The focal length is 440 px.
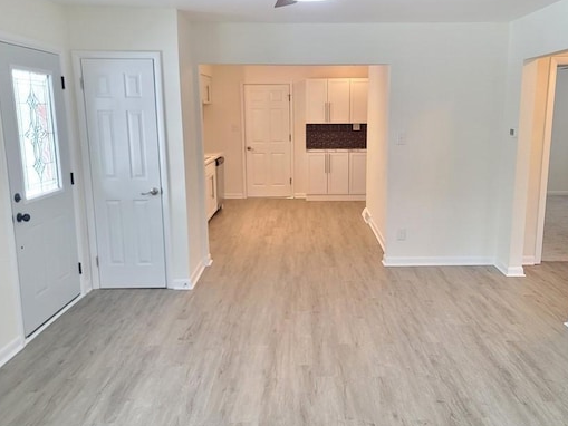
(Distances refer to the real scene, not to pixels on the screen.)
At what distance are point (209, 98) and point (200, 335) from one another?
18.2ft

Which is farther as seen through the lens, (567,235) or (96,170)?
(567,235)

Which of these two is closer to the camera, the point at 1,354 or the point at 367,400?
the point at 367,400

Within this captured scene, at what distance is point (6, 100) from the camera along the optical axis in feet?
9.66

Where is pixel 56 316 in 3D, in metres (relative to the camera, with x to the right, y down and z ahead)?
(-1.78, 0.81, 3.60)

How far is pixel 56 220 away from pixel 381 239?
347 centimetres

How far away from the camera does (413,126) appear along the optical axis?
14.1 ft

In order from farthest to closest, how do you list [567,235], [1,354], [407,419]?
[567,235] → [1,354] → [407,419]

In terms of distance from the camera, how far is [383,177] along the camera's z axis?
4.95 meters

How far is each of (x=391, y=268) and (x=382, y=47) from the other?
2218 millimetres

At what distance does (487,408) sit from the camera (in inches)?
92.2

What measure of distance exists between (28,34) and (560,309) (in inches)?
178

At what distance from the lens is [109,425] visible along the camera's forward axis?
234 centimetres

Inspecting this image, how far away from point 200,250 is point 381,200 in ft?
7.24

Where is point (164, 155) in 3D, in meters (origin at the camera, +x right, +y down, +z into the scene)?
(-1.02, -0.50, 3.86)

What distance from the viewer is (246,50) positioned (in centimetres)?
422

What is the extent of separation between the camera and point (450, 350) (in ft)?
9.63

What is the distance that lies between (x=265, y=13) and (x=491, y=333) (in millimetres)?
3137

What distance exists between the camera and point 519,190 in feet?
13.4

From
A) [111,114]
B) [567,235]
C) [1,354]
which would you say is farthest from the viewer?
[567,235]

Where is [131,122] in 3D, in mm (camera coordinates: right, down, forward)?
(-1297, -778, 3823)

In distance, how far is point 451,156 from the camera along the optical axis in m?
4.35

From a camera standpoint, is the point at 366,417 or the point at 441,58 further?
the point at 441,58
